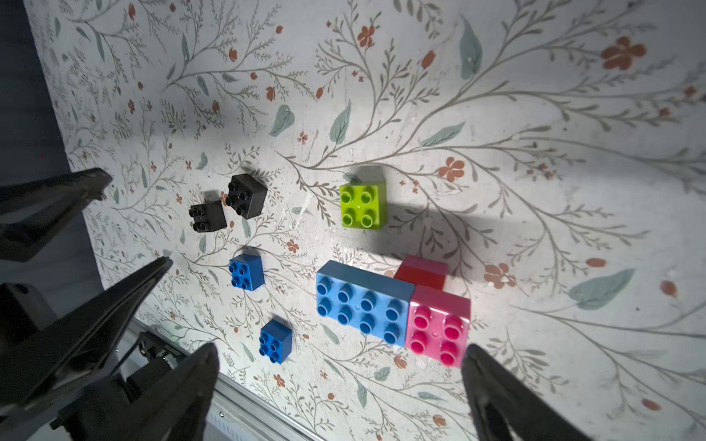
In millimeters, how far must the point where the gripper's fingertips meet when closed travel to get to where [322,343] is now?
191

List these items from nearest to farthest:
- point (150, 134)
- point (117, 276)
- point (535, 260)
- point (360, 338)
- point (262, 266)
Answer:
point (535, 260), point (360, 338), point (262, 266), point (150, 134), point (117, 276)

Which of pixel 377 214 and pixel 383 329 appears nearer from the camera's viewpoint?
pixel 383 329

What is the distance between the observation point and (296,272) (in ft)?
0.859

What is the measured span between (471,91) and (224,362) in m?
0.447

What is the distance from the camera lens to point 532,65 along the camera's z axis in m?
0.138

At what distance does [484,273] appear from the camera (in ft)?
0.574

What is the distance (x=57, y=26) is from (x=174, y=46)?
29.6cm

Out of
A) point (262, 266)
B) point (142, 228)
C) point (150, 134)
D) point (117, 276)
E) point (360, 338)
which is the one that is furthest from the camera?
point (117, 276)

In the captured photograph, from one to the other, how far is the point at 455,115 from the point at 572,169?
0.071 metres

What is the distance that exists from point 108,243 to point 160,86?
1.203 ft

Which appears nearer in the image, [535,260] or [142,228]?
[535,260]

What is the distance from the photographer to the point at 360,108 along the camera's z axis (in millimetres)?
189

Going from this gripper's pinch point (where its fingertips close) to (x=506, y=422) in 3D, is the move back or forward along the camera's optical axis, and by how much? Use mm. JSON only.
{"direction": "back", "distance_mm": 18}

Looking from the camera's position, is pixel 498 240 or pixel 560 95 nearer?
pixel 560 95

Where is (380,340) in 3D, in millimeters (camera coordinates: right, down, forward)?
(35, 109, 231)

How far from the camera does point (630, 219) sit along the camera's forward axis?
0.133 metres

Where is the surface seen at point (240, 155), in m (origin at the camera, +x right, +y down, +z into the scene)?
(-0.108, -0.059, 0.261)

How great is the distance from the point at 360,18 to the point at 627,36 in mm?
145

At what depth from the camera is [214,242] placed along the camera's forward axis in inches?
12.57

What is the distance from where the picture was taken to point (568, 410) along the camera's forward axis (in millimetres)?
169

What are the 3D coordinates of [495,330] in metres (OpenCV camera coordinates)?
(0.112, 0.078, 0.180)

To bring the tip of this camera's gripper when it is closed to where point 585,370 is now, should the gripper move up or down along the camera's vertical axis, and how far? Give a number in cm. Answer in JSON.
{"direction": "down", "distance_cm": 4.3}

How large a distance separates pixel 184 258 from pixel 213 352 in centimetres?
32.5

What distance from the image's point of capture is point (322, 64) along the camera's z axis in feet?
0.640

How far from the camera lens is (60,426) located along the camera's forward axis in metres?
0.325

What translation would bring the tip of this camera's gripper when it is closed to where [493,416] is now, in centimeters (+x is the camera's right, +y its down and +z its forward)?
(4.9, 1.1, -1.5)
